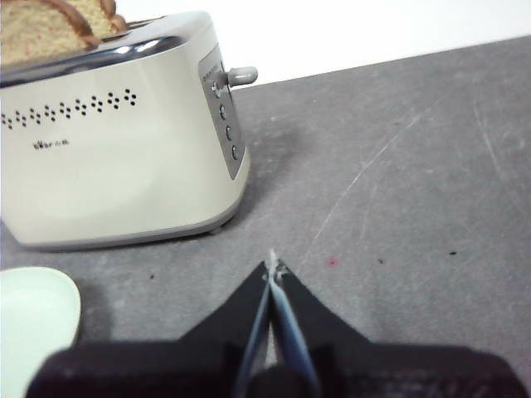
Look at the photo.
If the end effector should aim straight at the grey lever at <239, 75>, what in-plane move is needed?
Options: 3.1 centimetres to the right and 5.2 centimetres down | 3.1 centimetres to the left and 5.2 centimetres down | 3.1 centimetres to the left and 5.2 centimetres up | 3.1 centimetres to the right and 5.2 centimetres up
3.1 centimetres to the left and 5.2 centimetres up
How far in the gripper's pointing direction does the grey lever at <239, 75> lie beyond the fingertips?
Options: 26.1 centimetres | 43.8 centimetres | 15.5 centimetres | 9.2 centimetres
26.1 centimetres
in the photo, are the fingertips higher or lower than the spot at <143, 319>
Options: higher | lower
higher
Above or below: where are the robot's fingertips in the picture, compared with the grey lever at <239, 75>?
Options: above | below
below
